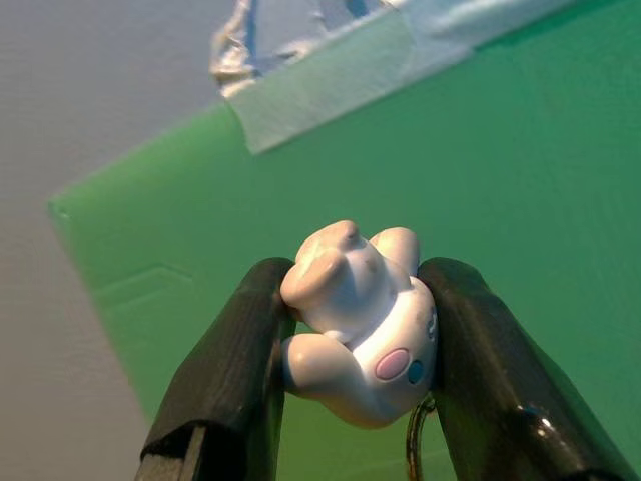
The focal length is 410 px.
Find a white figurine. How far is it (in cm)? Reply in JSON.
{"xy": [366, 363], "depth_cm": 7.3}
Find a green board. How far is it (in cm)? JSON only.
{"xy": [506, 157], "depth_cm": 11.1}
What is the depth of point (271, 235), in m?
0.133
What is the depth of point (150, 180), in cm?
14.0
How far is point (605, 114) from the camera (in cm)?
10.3
